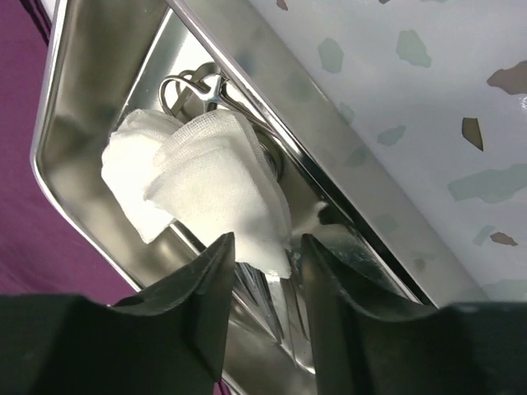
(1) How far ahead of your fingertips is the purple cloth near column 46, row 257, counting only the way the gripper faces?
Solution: 0.112 metres
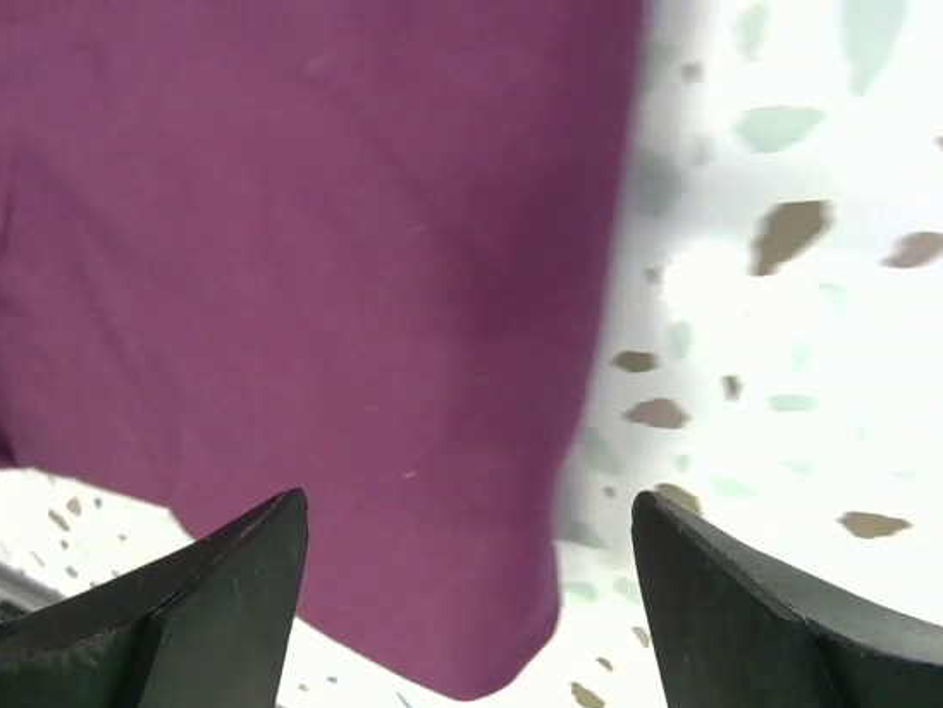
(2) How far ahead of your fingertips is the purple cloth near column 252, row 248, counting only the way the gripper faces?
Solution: 0.092 metres
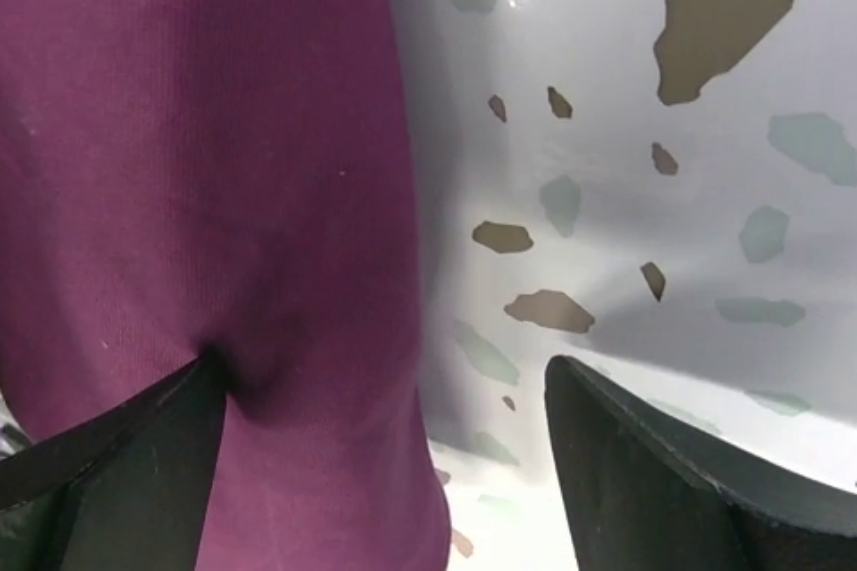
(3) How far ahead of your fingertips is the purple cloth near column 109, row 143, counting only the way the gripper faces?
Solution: 0.013 metres
